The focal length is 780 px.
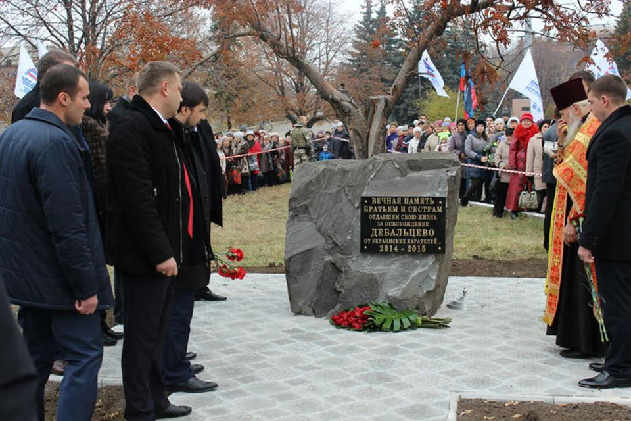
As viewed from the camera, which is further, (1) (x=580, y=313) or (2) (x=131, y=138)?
(1) (x=580, y=313)

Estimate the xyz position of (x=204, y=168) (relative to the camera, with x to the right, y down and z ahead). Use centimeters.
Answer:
(-85, -32, 597)

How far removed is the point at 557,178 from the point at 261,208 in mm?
12527

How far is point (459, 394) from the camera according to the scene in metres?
5.29

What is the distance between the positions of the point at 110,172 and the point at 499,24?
5510 millimetres

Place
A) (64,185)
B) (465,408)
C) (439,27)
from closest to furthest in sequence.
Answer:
(64,185)
(465,408)
(439,27)

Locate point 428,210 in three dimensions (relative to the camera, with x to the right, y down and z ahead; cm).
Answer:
(109, 0, 757)

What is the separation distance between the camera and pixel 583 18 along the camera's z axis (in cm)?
891

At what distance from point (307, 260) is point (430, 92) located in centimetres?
3457

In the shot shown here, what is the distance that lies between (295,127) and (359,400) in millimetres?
18494

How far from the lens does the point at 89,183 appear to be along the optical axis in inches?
171

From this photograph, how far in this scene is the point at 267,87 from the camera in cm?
4028

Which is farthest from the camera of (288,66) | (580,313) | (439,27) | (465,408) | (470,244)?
(288,66)

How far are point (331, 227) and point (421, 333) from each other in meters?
1.42

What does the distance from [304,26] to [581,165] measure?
91.6ft

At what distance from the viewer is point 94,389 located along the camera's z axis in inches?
164

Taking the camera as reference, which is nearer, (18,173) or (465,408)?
(18,173)

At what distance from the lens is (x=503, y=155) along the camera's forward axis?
51.1ft

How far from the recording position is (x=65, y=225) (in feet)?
12.8

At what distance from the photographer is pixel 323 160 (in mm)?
8164

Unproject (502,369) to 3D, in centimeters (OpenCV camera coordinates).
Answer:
(142, 121, 596)

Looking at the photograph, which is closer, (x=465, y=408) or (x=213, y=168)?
(x=465, y=408)

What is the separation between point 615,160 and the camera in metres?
5.36
